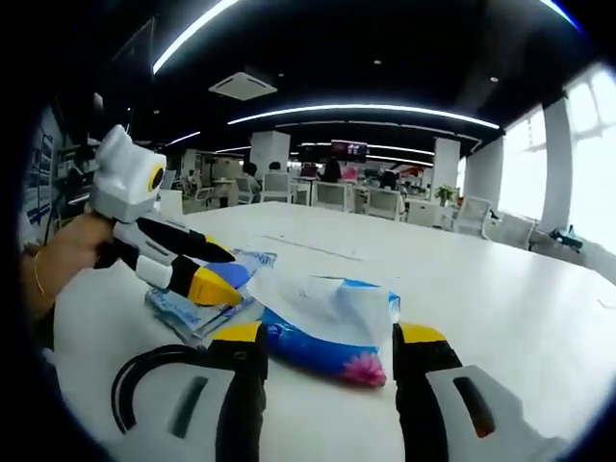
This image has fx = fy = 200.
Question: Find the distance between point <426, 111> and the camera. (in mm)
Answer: 3061 mm

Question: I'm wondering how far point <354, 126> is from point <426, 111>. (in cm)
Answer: 217.9 cm

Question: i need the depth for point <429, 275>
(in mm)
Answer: 381 mm

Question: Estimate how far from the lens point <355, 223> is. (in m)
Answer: 0.819 m

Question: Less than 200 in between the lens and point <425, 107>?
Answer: yes

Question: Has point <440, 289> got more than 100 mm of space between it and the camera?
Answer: yes

